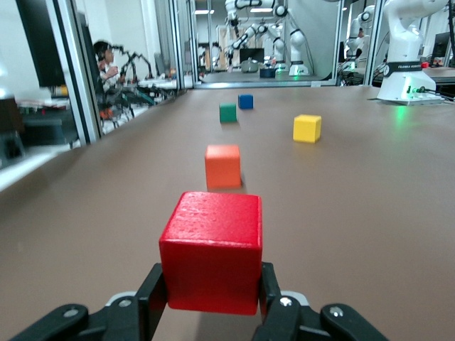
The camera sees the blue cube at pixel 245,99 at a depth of 103.0 centimeters.
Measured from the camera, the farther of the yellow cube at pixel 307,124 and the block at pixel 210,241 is the yellow cube.
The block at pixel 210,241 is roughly 4.8 centimeters across.
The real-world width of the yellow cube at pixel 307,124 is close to 5.6 centimeters.
